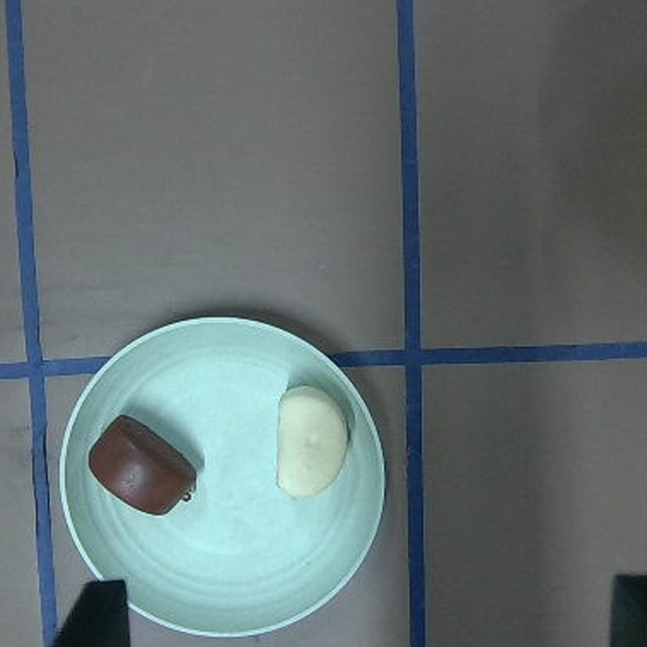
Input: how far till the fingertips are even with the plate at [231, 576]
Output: 339 mm
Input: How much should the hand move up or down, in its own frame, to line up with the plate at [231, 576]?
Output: Down by 150 mm
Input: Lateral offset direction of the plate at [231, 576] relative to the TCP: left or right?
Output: Left
